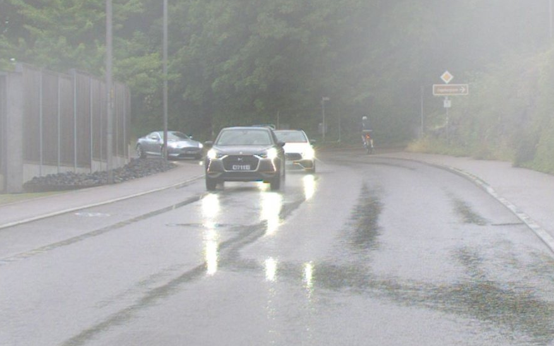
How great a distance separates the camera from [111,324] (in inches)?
653

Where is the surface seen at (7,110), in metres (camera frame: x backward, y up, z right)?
(-53.53, 1.52, -6.66)

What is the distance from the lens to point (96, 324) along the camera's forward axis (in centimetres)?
1649

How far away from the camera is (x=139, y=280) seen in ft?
69.2

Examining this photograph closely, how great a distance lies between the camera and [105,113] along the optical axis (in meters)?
62.6

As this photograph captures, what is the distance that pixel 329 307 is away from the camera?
60.7 ft

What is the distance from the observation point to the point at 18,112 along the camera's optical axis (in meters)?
53.8

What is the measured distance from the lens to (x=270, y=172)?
171ft

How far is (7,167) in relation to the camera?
53.6m

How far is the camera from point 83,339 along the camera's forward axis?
600 inches
